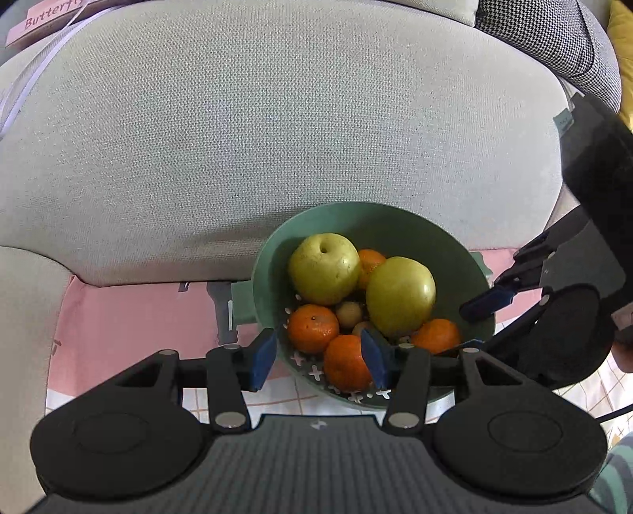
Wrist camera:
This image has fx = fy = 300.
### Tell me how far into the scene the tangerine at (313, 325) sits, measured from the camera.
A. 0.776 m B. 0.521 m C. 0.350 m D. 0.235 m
D

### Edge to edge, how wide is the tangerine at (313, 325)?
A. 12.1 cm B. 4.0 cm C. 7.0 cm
B

